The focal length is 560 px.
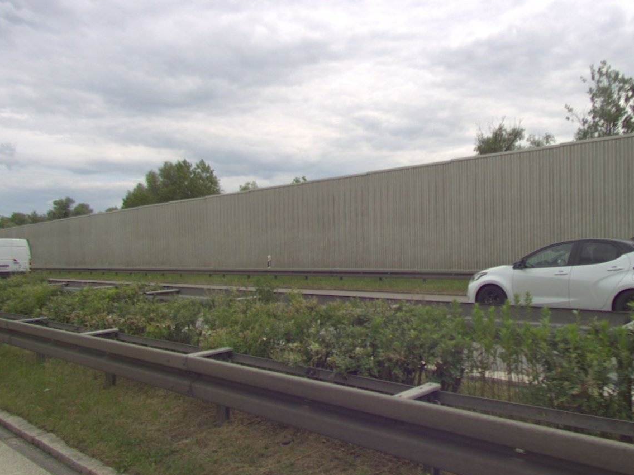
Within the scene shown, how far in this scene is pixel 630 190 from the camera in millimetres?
15174

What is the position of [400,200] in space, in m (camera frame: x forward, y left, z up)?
(21.26, -3.24, 1.40)

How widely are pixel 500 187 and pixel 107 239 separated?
30.9m

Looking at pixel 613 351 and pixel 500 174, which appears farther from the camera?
pixel 500 174

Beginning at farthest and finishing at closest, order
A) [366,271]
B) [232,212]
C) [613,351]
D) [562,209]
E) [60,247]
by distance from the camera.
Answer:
1. [60,247]
2. [232,212]
3. [366,271]
4. [562,209]
5. [613,351]

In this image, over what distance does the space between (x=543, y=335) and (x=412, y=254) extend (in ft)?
58.9

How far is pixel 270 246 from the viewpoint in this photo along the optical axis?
27119 mm

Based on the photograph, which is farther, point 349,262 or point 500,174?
point 349,262

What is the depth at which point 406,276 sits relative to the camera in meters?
18.8

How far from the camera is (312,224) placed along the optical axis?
2490cm

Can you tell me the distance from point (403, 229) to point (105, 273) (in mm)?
25169

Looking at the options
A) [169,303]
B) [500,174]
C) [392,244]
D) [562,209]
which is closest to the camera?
[169,303]

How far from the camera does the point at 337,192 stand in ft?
77.8

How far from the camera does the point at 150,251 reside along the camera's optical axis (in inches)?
1420

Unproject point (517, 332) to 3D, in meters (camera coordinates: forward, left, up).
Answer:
(3.24, -1.20, -0.56)

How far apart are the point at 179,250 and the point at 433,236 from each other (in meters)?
18.2

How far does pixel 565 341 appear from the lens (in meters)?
3.02

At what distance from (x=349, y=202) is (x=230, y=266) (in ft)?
30.0

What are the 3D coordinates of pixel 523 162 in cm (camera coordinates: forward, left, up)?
(1752, -667, 235)

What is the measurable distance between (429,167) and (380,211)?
112 inches

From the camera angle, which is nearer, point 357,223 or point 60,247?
point 357,223

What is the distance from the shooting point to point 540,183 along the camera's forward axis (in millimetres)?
17117

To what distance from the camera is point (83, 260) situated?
44.2m
